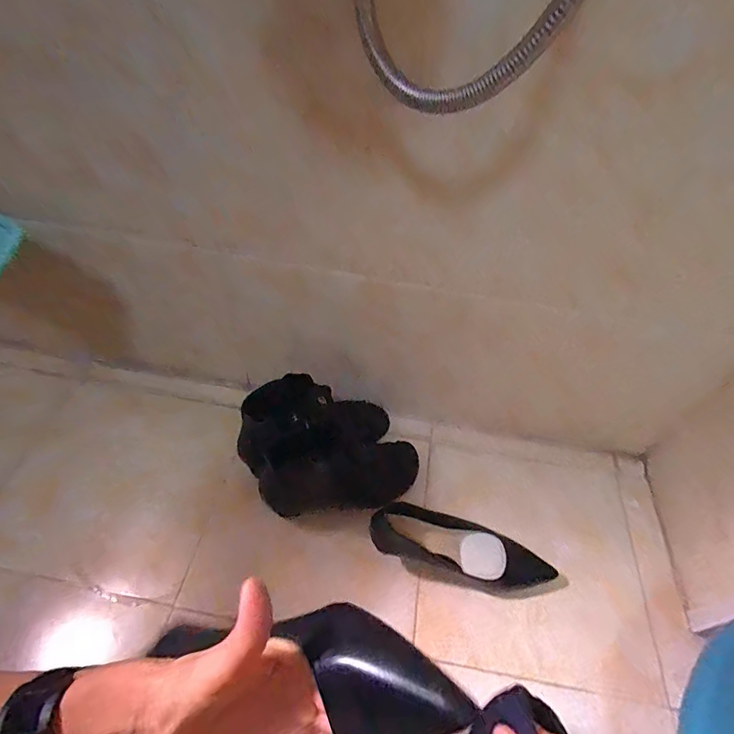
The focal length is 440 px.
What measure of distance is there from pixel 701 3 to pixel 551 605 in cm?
63.3

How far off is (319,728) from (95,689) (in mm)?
135

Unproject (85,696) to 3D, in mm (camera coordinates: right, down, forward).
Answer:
(-167, 195, 259)

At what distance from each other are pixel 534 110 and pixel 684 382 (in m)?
0.429

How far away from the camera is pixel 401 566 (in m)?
0.582

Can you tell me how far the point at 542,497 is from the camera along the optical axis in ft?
2.253

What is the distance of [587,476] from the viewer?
690mm

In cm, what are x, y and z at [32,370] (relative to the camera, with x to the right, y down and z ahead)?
(-57.8, 0.7, 75.6)

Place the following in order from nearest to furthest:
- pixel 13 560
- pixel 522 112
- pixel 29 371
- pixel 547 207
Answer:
pixel 522 112 < pixel 547 207 < pixel 13 560 < pixel 29 371

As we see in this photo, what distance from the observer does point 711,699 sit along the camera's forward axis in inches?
15.12

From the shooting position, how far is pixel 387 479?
2.100 ft

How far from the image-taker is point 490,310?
57.2 cm

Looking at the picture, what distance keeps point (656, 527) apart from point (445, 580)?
35.6cm

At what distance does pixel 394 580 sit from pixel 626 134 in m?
0.566

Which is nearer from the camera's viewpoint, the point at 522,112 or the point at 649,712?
the point at 522,112

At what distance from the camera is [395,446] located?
66.7 cm

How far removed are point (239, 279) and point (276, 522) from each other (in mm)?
340

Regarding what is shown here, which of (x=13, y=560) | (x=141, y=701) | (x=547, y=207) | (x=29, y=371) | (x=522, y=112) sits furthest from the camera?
(x=29, y=371)

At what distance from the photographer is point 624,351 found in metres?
0.582

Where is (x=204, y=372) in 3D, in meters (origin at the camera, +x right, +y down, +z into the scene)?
(-0.273, 0.009, 0.733)

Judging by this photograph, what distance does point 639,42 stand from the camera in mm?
351

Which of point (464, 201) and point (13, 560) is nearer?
point (464, 201)
